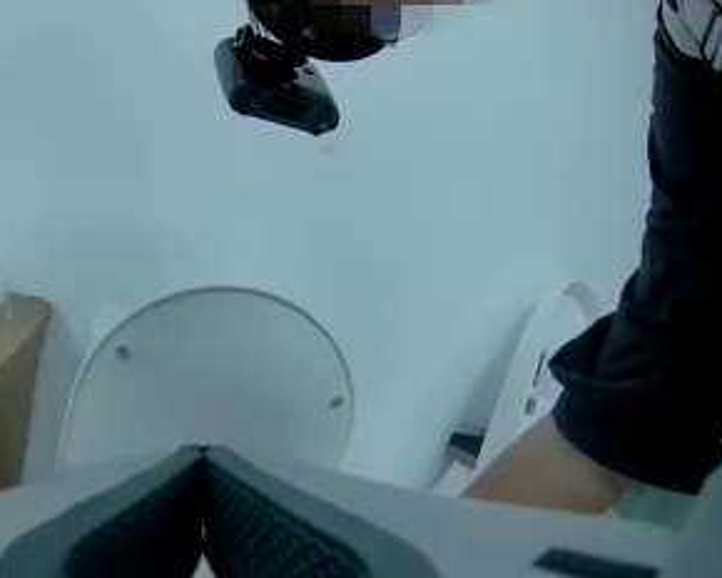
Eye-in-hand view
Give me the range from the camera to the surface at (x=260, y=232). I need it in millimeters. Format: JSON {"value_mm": 590}
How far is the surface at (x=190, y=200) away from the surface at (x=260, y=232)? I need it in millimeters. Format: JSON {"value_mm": 125}
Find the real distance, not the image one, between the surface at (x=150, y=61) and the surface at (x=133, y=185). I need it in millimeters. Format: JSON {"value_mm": 198}
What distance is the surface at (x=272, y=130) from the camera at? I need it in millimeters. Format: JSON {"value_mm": 561}
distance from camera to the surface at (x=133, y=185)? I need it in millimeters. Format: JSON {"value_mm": 471}
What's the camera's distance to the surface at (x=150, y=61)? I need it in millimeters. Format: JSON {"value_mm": 439}
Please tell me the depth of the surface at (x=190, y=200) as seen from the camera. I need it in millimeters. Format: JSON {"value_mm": 521}
